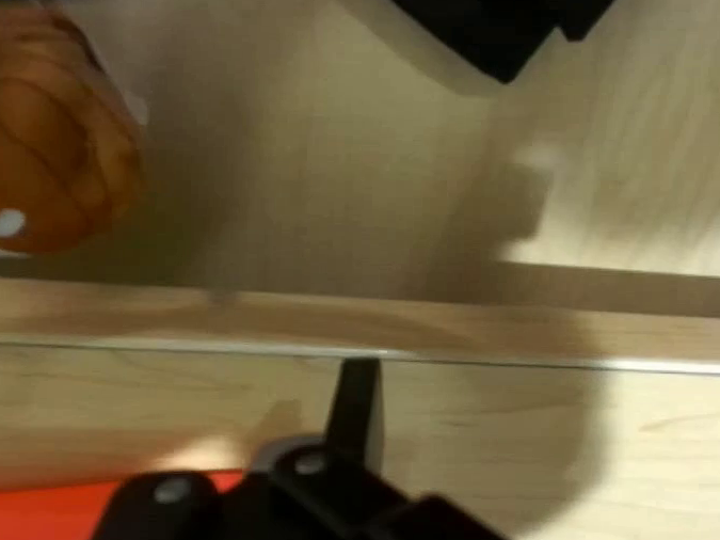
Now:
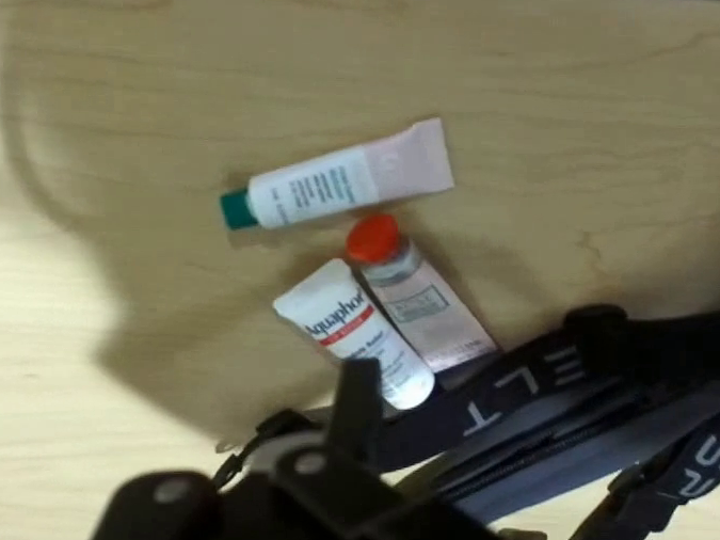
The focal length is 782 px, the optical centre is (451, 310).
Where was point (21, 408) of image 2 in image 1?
out of view
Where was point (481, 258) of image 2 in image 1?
out of view
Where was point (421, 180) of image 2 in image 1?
out of view
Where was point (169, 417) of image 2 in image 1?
out of view
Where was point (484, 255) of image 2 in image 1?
out of view
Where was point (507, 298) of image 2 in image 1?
out of view
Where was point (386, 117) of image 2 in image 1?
out of view
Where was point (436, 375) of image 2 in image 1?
out of view
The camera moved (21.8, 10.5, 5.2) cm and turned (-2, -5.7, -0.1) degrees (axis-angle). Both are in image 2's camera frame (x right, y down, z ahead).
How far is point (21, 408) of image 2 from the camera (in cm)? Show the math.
Same point in image 1: out of view, so can't triangulate
Depth by eye ≈ 29.7 cm
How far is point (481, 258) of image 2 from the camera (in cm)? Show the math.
Same point in image 1: out of view, so can't triangulate
Depth by eye ≈ 26.2 cm
